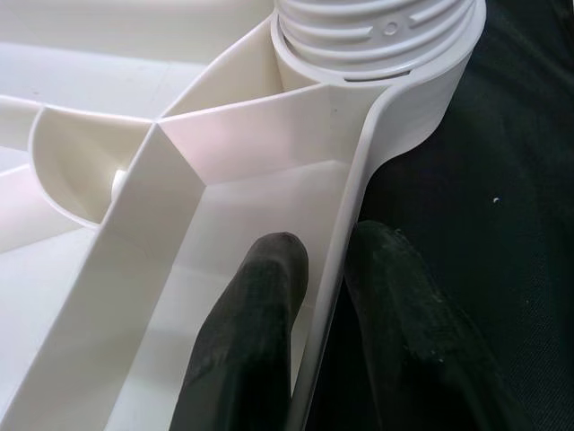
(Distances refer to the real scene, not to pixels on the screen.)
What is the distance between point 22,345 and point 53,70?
0.143 meters

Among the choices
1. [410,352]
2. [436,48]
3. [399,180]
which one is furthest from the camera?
[399,180]

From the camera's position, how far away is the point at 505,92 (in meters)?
0.135

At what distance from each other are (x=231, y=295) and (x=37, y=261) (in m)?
0.120

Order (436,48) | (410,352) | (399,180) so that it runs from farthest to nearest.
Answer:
(399,180) > (436,48) > (410,352)

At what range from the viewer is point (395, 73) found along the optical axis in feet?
0.322

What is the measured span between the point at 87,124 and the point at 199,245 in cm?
5.8

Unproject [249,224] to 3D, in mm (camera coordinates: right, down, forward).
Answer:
(-15, 3, 136)

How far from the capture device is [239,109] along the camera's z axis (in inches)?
4.30

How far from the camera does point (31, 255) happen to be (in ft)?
0.486

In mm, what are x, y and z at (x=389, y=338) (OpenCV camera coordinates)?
(17, 21, 63)

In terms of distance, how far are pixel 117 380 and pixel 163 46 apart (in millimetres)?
147

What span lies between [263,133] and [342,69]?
3.3 cm

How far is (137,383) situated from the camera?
0.118 metres

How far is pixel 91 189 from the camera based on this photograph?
135mm

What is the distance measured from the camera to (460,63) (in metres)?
0.098

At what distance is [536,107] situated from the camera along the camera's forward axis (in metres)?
0.130

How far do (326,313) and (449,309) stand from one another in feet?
0.075

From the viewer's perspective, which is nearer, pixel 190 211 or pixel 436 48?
pixel 436 48

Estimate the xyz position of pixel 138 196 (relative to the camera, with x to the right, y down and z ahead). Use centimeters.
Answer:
(-4.5, -0.6, 10.9)

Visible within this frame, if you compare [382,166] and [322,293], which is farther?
[382,166]

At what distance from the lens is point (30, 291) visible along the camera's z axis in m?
0.142

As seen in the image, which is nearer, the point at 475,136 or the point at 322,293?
the point at 322,293
